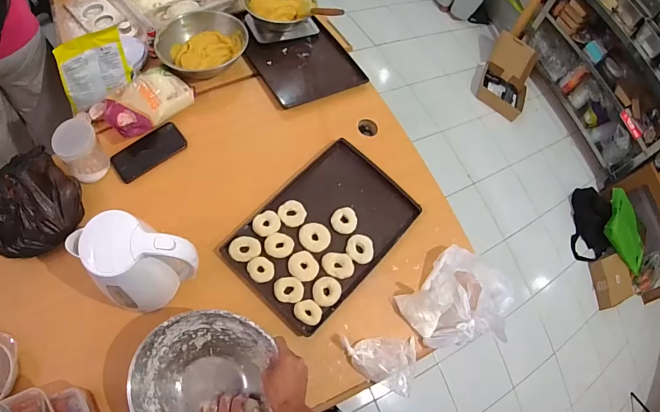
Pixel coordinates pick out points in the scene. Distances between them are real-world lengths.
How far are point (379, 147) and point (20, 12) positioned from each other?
1.049 meters

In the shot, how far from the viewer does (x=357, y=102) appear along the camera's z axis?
3.165ft

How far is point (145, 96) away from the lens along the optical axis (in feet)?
2.521

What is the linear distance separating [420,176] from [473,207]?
3.276 ft

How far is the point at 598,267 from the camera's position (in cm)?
172.3

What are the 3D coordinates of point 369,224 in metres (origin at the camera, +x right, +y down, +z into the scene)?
(0.082, 0.037, 0.827)

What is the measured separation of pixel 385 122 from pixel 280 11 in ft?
1.259

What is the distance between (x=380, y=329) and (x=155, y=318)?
0.443 metres

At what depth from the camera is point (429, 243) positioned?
33.20 inches

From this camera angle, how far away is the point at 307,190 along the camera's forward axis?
83.7cm

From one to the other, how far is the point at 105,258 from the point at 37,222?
0.259 m

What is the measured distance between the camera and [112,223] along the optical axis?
52.5 cm

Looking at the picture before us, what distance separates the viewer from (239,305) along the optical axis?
0.717 m

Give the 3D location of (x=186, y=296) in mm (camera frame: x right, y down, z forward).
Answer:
(-269, 170, 712)

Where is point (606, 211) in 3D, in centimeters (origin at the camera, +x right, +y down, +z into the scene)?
(154.0, -2.0, 182.0)

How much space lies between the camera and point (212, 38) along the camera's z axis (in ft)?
3.008

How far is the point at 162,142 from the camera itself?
31.84 inches
